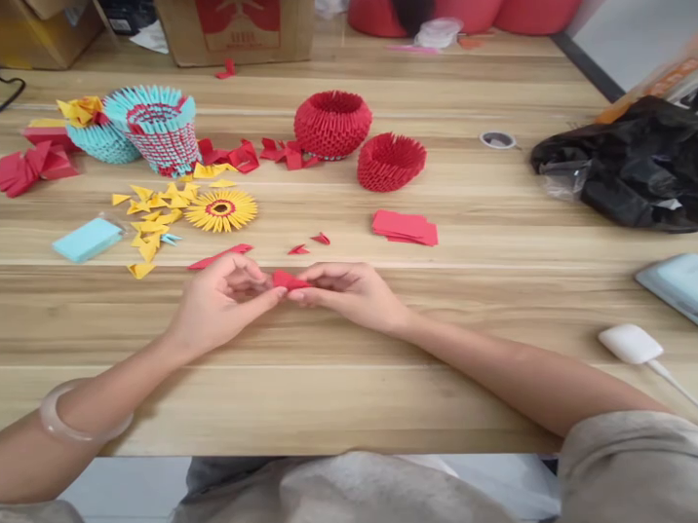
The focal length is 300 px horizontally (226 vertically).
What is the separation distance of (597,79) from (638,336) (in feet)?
2.29

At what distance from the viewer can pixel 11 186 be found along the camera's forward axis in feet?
1.09

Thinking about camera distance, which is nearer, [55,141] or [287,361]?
[287,361]

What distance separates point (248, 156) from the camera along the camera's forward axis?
1.346 ft

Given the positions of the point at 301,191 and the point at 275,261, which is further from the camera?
the point at 301,191

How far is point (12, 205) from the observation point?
1.081ft

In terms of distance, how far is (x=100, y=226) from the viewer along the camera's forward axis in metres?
0.32

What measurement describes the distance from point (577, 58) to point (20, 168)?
3.471 ft

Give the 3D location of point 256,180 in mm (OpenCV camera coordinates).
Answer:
(-130, -149, 407)

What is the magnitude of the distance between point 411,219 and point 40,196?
0.49m

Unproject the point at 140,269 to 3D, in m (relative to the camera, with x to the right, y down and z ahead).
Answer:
(-0.235, 0.012, 0.310)

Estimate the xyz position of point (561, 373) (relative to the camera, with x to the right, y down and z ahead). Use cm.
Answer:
(16.7, 11.9, 27.1)

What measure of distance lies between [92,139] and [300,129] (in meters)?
0.26

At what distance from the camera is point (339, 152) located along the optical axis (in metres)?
0.43

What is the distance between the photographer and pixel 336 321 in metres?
0.32

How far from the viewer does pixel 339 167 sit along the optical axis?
448 millimetres

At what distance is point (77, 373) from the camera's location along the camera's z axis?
0.26m

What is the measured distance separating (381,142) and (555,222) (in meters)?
0.28

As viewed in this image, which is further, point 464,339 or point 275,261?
point 275,261

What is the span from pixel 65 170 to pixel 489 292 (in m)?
0.58

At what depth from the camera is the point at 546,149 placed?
0.50m

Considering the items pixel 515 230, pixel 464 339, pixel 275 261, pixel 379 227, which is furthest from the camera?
pixel 515 230

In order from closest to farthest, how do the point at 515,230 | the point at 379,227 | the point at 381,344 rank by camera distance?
1. the point at 381,344
2. the point at 379,227
3. the point at 515,230
